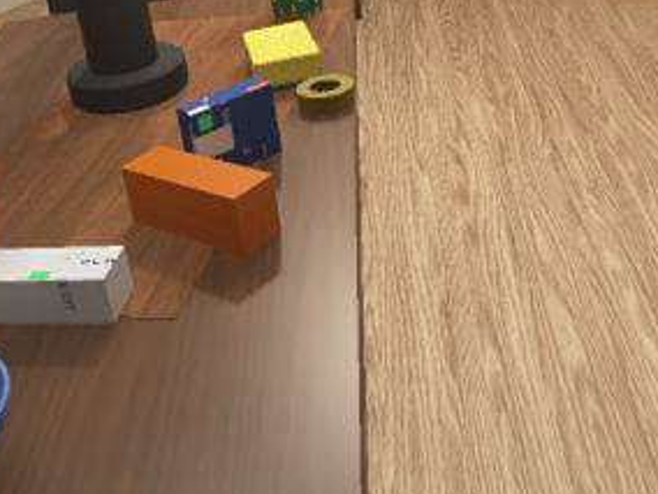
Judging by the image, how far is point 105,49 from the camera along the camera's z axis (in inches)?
43.33

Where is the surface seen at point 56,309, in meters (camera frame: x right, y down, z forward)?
(-0.199, 0.046, 0.765)

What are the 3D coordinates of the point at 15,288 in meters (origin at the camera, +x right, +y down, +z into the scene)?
(-0.230, 0.031, 0.761)

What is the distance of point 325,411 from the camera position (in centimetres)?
65.5

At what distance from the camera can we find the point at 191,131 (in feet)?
3.004

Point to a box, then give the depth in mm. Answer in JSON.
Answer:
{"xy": [5, 286], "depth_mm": 761}

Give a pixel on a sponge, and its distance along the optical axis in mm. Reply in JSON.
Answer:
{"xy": [283, 56], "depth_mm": 1094}

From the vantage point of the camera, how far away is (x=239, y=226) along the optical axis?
80.9 centimetres

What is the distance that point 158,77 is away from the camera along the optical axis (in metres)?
1.105

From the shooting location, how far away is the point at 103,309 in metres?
0.758

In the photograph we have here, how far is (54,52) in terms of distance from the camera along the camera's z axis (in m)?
1.326

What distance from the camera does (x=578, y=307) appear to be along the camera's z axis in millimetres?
1982
